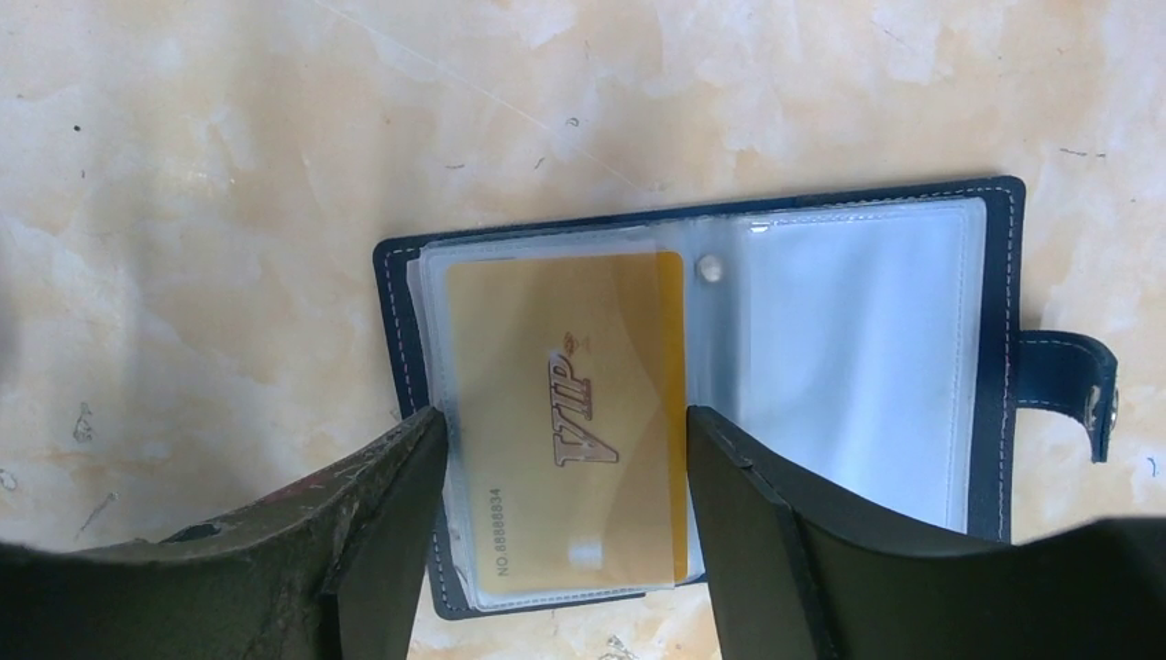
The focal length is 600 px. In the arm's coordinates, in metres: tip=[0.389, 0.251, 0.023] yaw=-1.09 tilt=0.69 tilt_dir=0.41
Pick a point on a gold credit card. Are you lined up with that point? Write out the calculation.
Gold credit card: at (568, 322)
Where the gripper would land, going straight down: (567, 415)
Gap right in the picture ≈ 0.000 m
Gap up in the picture ≈ 0.025 m
Picture right, in the arm's axes = (cos(yaw), sin(yaw)) = (cos(-1.09), sin(-1.09)) = (0.462, -0.887)
Picture up, in the arm's axes = (-sin(yaw), cos(yaw)) = (0.887, 0.462)
Move = gap right × picture right + gap up × picture up = 0.000 × (0.462, -0.887) + 0.025 × (0.887, 0.462) = (0.022, 0.012) m
Goal = tip + move = (0.389, 0.251) + (0.022, 0.012) = (0.411, 0.263) m
Length of the move = √(0.022² + 0.012²) = 0.025 m
Lined up (within 0.02 m)? 0.025 ≥ 0.02, so no
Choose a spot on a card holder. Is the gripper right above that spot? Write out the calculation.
Card holder: at (851, 333)
Where the gripper would land, going straight down: (567, 415)
Gap right in the picture ≈ 0.074 m
Gap up in the picture ≈ 0.020 m
Picture right, in the arm's axes = (cos(yaw), sin(yaw)) = (cos(-1.09), sin(-1.09)) = (0.462, -0.887)
Picture up, in the arm's axes = (-sin(yaw), cos(yaw)) = (0.887, 0.462)
Move = gap right × picture right + gap up × picture up = 0.074 × (0.462, -0.887) + 0.020 × (0.887, 0.462) = (0.052, -0.056) m
Goal = tip + move = (0.389, 0.251) + (0.052, -0.056) = (0.441, 0.195) m
Length of the move = √(0.052² + (-0.056)²) = 0.076 m
Lined up (within 0.02 m)? 0.076 ≥ 0.02, so no
